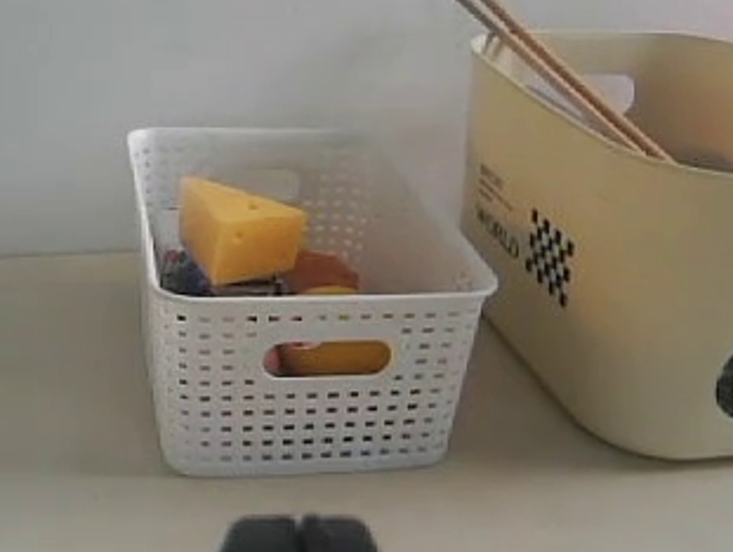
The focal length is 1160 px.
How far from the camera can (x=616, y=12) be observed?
27.88 inches

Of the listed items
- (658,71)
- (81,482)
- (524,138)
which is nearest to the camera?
(81,482)

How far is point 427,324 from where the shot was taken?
46.4cm

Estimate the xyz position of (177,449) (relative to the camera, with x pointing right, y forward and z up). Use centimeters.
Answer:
(-7.8, 47.2, -7.1)

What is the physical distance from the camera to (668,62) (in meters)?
0.686

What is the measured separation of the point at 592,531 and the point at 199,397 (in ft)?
0.552

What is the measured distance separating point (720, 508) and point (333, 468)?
164 mm

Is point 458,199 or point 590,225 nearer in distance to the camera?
point 590,225

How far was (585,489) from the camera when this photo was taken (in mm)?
504

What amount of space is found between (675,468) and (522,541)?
0.100 meters

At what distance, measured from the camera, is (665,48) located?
68.4 cm

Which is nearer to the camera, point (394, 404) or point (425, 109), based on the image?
point (394, 404)

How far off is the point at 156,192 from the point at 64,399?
13.5 centimetres

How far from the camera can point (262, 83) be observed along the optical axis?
2.166ft

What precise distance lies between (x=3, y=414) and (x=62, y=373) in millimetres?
43

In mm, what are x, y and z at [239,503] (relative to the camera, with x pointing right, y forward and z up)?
(-52, 466, -92)

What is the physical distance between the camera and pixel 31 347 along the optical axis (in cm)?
56.7

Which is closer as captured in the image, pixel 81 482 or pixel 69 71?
pixel 81 482

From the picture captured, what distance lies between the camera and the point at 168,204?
0.615 meters

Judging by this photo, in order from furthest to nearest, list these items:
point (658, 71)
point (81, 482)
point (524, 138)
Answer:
point (658, 71) > point (524, 138) > point (81, 482)

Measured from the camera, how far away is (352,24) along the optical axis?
2.164 feet

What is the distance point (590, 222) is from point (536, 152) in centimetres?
5.5

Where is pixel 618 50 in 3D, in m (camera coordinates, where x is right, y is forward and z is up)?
(0.144, 0.681, 0.129)
